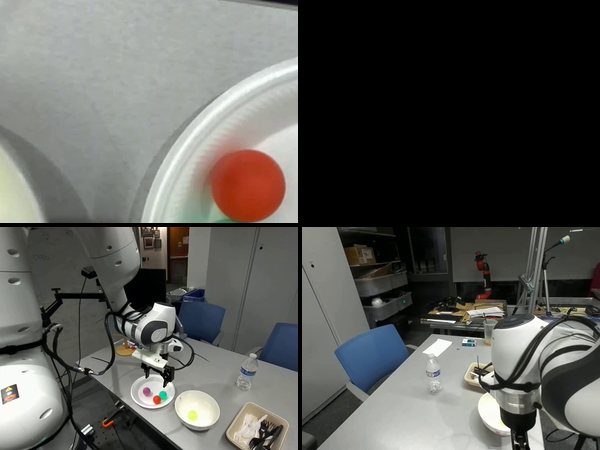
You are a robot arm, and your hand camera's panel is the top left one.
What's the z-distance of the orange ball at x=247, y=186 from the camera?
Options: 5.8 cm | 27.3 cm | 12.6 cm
27.3 cm
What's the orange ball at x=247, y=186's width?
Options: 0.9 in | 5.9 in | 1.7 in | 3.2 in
1.7 in
